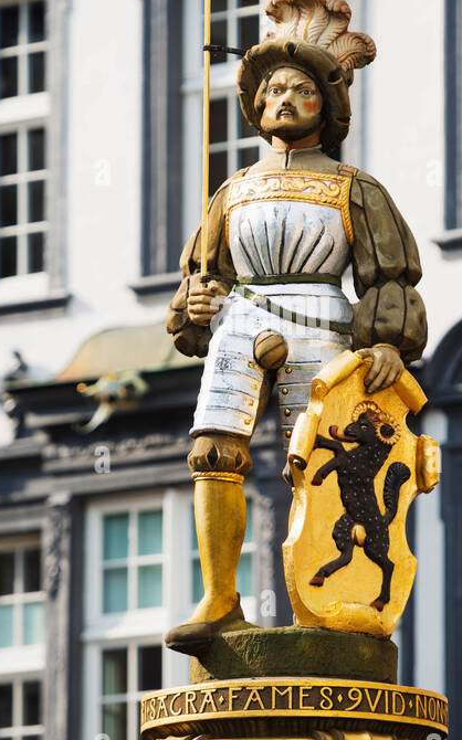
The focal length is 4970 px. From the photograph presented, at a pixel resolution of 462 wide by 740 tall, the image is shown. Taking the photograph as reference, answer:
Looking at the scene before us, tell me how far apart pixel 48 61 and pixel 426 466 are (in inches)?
800

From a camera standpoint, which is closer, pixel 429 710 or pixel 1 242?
pixel 429 710

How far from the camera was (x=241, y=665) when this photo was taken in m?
16.2

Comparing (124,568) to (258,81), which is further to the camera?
(124,568)

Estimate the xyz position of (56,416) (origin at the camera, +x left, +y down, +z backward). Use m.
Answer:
(1.25, 0.34, -35.80)

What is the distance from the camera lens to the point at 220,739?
16.0 meters

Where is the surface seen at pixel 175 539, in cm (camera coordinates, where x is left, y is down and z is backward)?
(39, 119, -3499)

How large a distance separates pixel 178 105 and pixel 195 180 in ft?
2.04

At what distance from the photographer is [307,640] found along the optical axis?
16.2 m

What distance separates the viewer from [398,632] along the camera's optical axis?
32.9 metres

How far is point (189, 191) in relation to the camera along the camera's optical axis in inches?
1416

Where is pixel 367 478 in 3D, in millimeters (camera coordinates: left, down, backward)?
(-459, 366, -16717)

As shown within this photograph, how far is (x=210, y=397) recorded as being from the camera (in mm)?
16659

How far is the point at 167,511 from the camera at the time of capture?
115 feet

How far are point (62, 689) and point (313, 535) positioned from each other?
1877 centimetres

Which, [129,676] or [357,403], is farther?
[129,676]

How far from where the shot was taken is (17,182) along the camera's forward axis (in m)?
37.4

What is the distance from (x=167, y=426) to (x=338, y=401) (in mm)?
18322

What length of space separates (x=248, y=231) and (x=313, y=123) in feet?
1.90

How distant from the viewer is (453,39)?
34.0 metres

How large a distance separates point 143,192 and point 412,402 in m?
19.1
